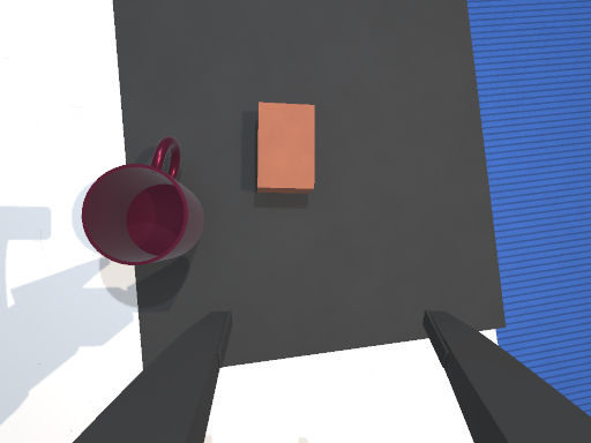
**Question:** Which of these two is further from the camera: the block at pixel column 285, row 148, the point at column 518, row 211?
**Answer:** point at column 518, row 211

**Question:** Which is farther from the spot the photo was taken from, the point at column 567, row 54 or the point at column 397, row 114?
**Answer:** point at column 567, row 54

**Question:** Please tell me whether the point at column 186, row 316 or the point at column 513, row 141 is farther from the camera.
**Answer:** point at column 513, row 141

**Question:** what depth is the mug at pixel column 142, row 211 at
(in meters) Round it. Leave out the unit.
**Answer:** 0.38

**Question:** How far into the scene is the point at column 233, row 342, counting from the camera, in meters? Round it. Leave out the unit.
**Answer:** 0.39

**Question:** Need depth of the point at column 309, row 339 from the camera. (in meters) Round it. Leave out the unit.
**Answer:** 0.40

